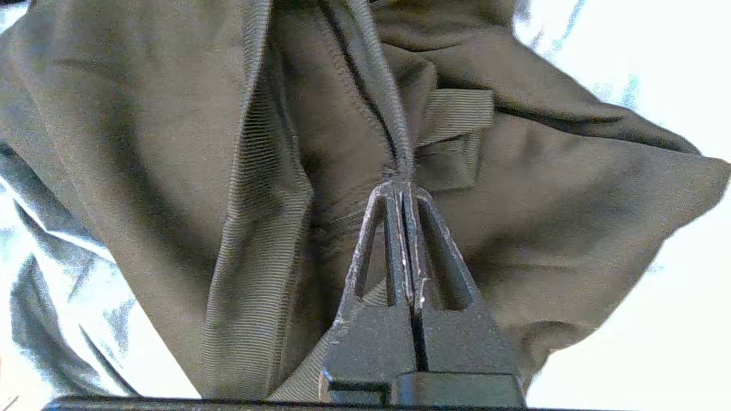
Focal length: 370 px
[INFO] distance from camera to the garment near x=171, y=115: 22.5 centimetres.
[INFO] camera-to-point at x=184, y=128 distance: 22.4 centimetres.
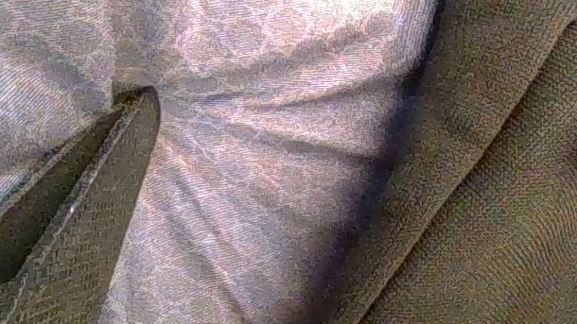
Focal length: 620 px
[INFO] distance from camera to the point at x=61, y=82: 10.3 centimetres.
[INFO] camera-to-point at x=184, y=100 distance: 12.1 centimetres.
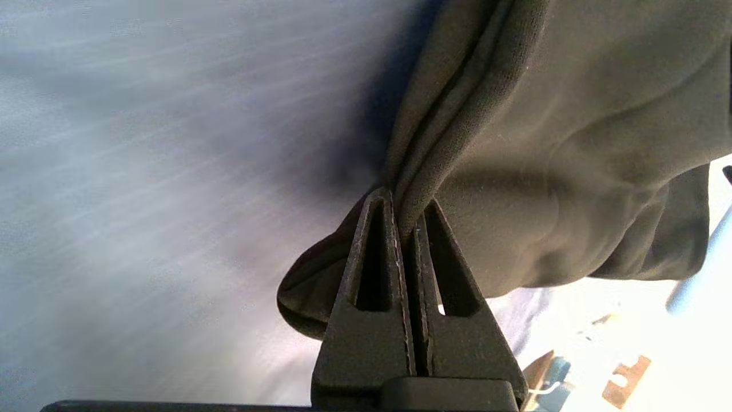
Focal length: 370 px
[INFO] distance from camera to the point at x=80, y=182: 10.4 centimetres.
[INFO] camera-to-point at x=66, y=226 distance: 10.7 centimetres.
